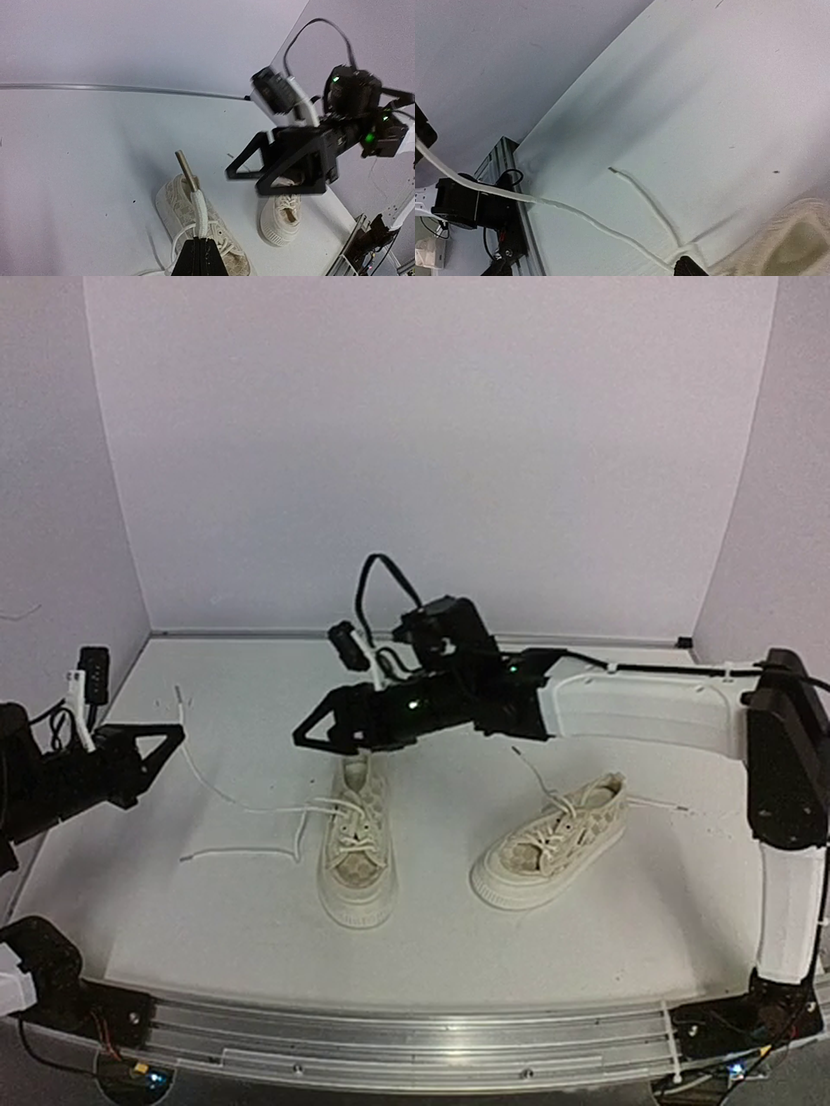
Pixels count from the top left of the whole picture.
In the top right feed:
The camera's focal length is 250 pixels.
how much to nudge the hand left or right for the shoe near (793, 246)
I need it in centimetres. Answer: 14.1 centimetres to the right, approximately.
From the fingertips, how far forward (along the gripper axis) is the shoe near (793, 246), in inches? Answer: 0.8 inches from the fingertips.
